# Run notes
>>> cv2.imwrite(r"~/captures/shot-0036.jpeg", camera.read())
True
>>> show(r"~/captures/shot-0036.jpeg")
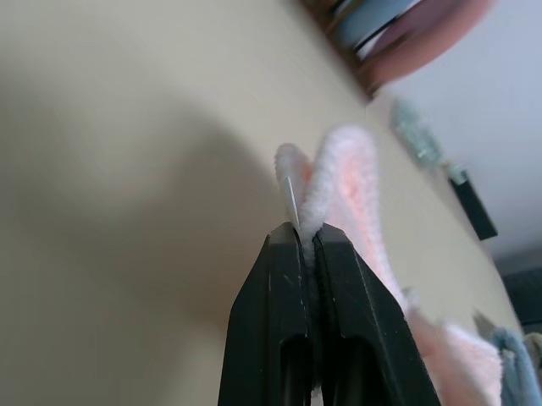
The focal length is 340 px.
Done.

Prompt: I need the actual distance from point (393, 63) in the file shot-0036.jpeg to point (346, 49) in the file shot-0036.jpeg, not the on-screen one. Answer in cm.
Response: 6.7 cm

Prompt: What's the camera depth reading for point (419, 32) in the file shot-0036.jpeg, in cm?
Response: 43.3 cm

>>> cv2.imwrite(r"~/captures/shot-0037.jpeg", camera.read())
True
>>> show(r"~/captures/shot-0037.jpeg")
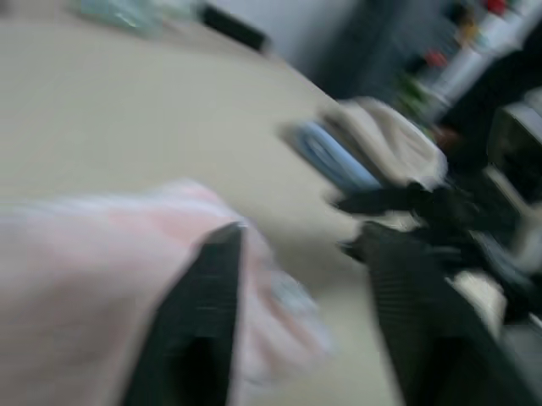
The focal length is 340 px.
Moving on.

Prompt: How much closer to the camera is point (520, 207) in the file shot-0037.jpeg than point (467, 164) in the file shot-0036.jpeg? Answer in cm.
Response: 64.8 cm

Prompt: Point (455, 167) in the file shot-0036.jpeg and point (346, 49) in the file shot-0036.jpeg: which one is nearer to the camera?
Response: point (346, 49) in the file shot-0036.jpeg

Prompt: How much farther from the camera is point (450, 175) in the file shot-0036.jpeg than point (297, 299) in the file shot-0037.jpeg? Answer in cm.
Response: 57.5 cm

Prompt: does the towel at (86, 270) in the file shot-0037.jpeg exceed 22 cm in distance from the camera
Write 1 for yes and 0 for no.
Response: 0

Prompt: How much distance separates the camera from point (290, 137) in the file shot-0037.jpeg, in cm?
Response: 48.7 cm

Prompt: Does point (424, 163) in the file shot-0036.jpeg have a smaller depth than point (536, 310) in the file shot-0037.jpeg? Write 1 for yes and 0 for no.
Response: 0

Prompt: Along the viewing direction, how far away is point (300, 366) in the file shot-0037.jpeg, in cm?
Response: 20.9 cm

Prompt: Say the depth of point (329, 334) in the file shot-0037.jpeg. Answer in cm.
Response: 23.9 cm

